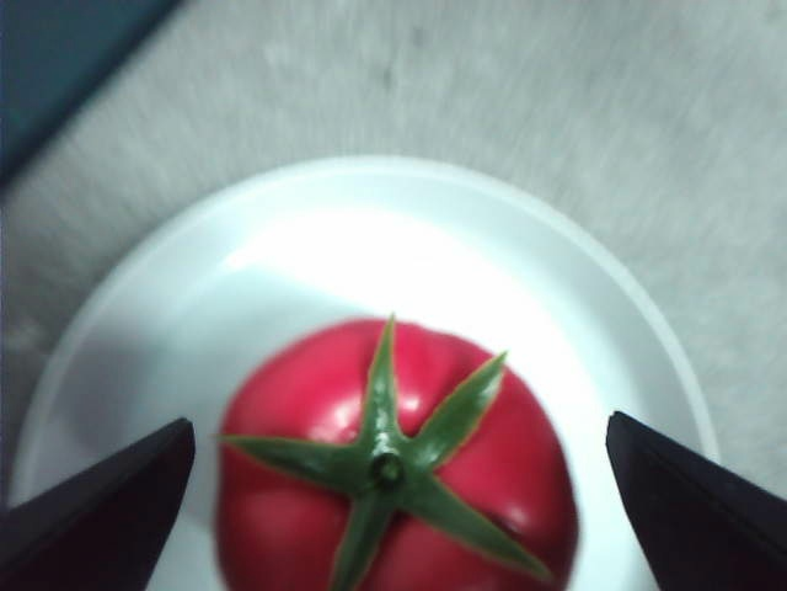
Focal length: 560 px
1. Which way is the plate @ (148, 320) from the gripper, left or right? Use a full sentence.
To center on the plate @ (148, 320), the arm must translate left.
2. How far ahead along the tool axis is the plate @ (148, 320) from the TCP in cm? Use a full sentence.
Ignoring sideways offset, the plate @ (148, 320) is ahead of the fingertips along the approach axis by 4.5 cm.
3. Say how far the tool tip is from the tomato @ (394, 480). (in cm) Use a full sentence.
The Euclidean distance from the gripper fingertips to the tomato @ (394, 480) is 2.5 cm.
4. Please tell me how far I should go up or down in the end effector's frame to center on the plate @ (148, 320). (in cm) Use a full sentence.
In the end effector frame, the vertical misalignment between the approach axis and the plate @ (148, 320) is 0.7 cm up.
